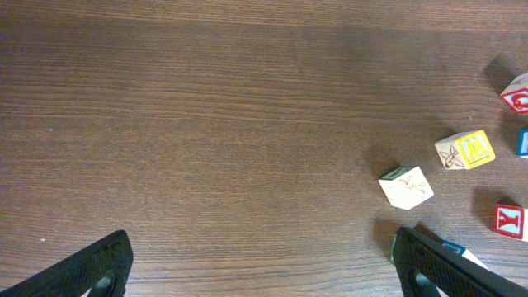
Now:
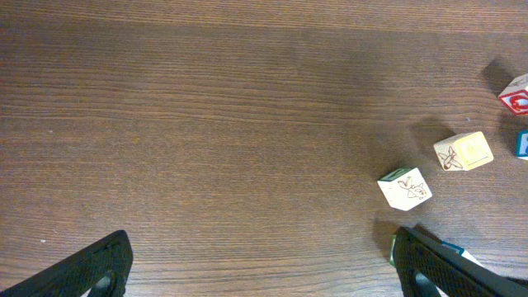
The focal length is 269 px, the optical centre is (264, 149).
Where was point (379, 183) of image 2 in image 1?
[380, 182]
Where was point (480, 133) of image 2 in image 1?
[482, 131]
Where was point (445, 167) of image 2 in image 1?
[447, 165]
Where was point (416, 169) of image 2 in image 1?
[417, 168]
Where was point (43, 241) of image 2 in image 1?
[42, 240]
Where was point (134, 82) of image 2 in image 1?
[133, 80]
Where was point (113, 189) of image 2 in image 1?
[113, 187]
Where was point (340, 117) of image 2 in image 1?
[341, 116]
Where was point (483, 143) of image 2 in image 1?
[485, 142]
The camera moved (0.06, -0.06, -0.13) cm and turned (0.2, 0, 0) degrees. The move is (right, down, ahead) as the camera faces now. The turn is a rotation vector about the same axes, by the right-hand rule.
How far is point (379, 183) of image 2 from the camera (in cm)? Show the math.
Match in image 1: (380, 182)
Lens distortion: small
Corrected for the turn = (380, 182) rotated by (-0.2, 0, 0) degrees = (380, 183)
Parallax in x = 380 - 379 = 1 px, too small to triangulate
Depth: about 27.6 cm
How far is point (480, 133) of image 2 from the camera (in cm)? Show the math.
Match in image 1: (482, 131)
Lens distortion: small
Corrected for the turn = (482, 131) rotated by (-0.2, 0, 0) degrees = (482, 132)
Parallax in x = 482 - 480 = 2 px, too small to triangulate
Depth: about 25.4 cm
